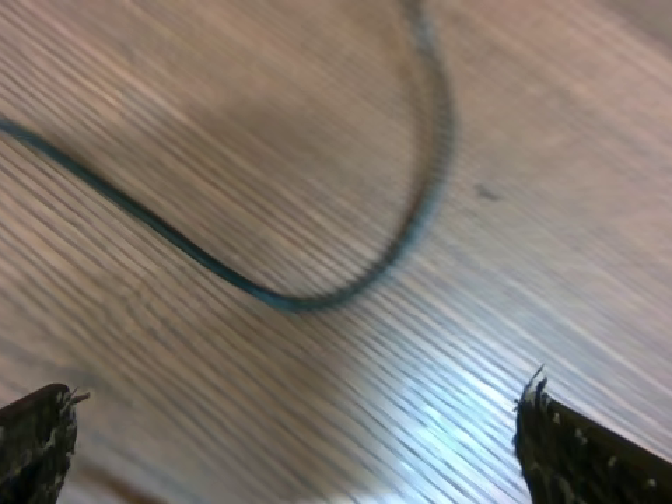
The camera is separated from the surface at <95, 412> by 0.16 metres.
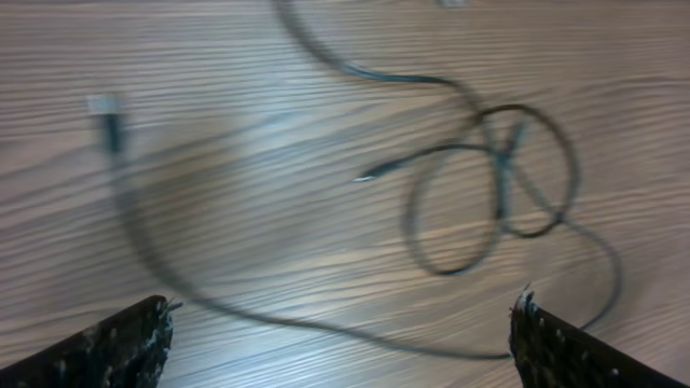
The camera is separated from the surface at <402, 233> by 0.32 metres.
